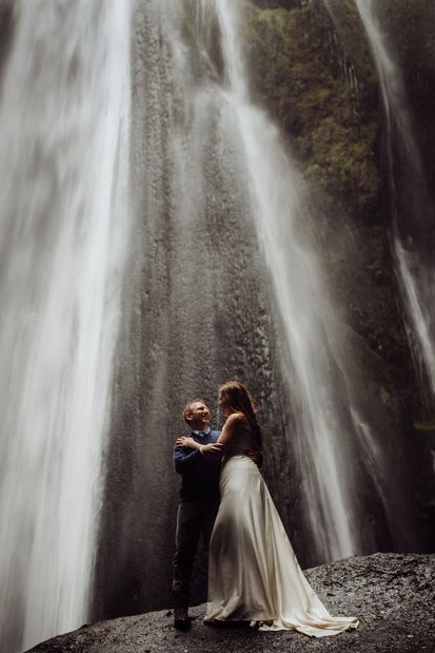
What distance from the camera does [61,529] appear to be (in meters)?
6.70

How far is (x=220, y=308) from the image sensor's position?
26.1 feet

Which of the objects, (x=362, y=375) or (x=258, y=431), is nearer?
(x=258, y=431)

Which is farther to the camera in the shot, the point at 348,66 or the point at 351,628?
the point at 348,66

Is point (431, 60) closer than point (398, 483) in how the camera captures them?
No

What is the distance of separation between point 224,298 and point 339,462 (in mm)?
2578

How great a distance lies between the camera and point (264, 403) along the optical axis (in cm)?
742

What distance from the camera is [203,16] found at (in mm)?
10575

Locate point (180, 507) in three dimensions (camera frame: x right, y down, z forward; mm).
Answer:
(-282, 1386, 4591)

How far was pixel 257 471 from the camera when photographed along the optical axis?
4.44 metres

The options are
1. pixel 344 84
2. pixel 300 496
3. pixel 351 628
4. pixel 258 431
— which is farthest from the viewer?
pixel 344 84

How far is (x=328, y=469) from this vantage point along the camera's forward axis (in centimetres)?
733

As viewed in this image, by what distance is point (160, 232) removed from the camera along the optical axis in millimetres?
8532

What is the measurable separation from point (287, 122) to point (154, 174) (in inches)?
105

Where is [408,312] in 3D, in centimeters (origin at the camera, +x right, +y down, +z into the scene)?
(289, -21, 917)

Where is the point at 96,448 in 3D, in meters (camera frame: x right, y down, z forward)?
(-1.42, 1.43, 7.04)

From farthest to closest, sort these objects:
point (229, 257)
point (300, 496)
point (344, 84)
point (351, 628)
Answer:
point (344, 84), point (229, 257), point (300, 496), point (351, 628)

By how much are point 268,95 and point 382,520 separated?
7.02 metres

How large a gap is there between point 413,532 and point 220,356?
3.33 m

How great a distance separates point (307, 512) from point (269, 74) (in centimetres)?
738

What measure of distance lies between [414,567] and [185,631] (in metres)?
2.17

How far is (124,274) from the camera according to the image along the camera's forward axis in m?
8.16

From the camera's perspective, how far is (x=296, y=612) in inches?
158
